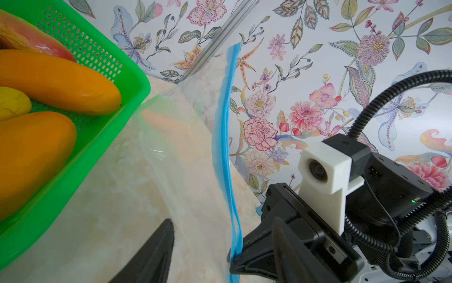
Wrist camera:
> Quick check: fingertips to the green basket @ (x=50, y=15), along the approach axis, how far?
Around 0.262 meters to go.
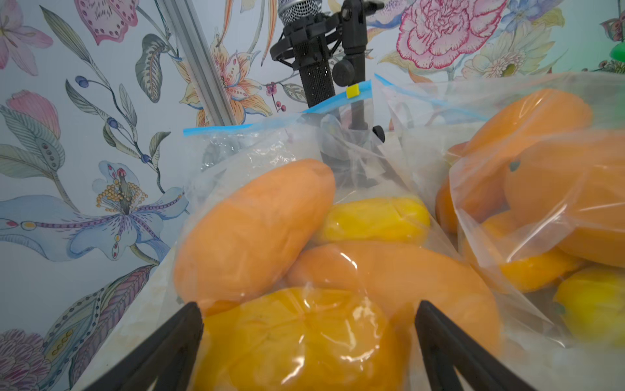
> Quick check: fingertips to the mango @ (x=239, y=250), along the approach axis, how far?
Around 0.024 meters to go.
